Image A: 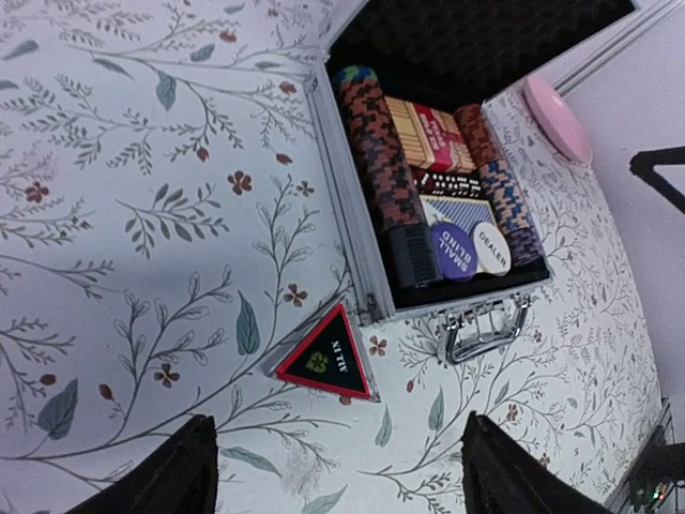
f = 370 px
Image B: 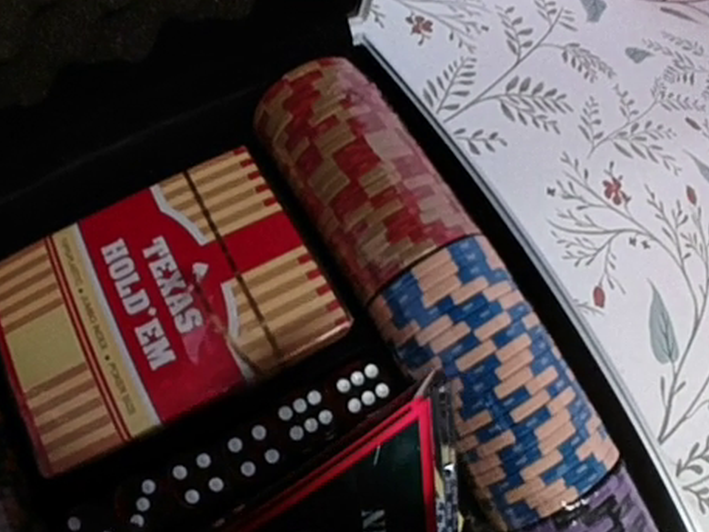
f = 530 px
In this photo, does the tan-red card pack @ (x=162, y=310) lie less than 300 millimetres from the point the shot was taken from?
Yep
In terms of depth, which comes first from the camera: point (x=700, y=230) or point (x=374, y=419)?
Depth-wise, of point (x=700, y=230) and point (x=374, y=419), the nearer is point (x=374, y=419).
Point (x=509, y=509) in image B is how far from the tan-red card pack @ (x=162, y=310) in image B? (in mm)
The tan-red card pack @ (x=162, y=310) in image B and point (x=509, y=509) in image B sit about 100 millimetres from each other.
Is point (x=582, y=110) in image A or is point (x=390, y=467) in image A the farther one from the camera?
Out of point (x=582, y=110) in image A and point (x=390, y=467) in image A, the one further from the camera is point (x=582, y=110) in image A.
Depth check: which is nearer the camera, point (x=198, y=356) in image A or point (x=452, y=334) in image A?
Comparing point (x=198, y=356) in image A and point (x=452, y=334) in image A, the smaller distance from the camera belongs to point (x=198, y=356) in image A.
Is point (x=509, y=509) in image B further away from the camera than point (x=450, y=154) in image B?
Nope
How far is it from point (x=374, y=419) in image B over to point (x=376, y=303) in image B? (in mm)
Point (x=374, y=419) in image B and point (x=376, y=303) in image B sit about 43 millimetres from each other.
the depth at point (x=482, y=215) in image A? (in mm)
The range from the camera to point (x=482, y=215) in image A is 289 millimetres.
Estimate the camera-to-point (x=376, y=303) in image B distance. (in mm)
Looking through the camera, point (x=376, y=303) in image B is about 134 millimetres away.
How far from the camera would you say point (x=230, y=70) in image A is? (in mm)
The distance between the lens and point (x=230, y=70) in image A is 253 millimetres.
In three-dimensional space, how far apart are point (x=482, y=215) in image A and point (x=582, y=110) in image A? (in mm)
Point (x=482, y=215) in image A and point (x=582, y=110) in image A are 655 millimetres apart.
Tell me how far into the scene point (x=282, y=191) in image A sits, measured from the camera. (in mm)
The z-distance from the camera to point (x=282, y=191) in image A is 235 millimetres.
